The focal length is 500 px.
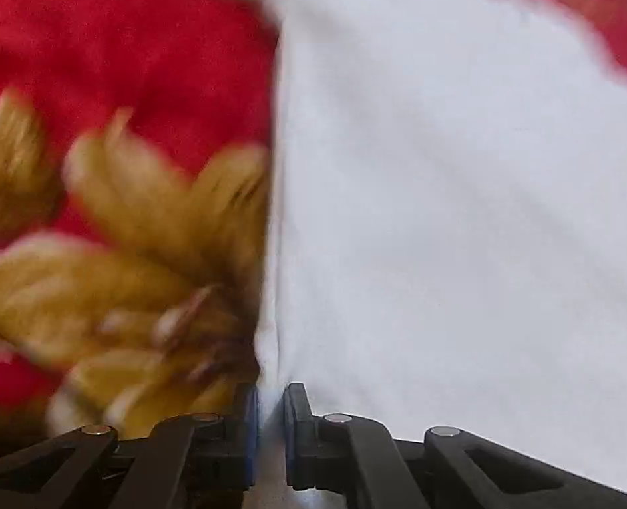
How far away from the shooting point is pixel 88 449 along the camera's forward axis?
0.264ft

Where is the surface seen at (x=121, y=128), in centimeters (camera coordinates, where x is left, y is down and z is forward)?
(9.1, -6.1, 22.0)

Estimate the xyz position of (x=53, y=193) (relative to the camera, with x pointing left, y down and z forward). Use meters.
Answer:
(0.112, -0.027, 0.193)

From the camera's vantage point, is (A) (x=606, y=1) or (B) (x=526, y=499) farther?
(A) (x=606, y=1)

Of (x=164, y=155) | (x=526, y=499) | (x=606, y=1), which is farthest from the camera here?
(x=606, y=1)

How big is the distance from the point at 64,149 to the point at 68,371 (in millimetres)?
103

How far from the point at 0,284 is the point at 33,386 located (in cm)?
4.4

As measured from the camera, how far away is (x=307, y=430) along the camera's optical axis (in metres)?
0.106

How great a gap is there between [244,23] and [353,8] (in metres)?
0.076

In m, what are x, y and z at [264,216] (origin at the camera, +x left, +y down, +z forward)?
(0.023, -0.018, 0.231)

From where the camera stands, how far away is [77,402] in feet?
0.529

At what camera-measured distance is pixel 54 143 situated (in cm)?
20.3

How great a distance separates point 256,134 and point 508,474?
209 mm

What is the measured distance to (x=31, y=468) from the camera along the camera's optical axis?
7.2 centimetres

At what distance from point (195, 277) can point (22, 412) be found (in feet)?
0.294

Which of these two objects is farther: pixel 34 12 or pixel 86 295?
pixel 34 12

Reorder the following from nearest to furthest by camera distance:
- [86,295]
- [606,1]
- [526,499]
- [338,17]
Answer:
[526,499], [86,295], [338,17], [606,1]

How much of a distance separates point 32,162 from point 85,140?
2.7cm

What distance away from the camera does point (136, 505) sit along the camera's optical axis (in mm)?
64

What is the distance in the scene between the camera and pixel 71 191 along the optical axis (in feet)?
0.644

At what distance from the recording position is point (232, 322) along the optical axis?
7.91 inches

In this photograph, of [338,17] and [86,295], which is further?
[338,17]

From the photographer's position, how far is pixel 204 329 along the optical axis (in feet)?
0.639
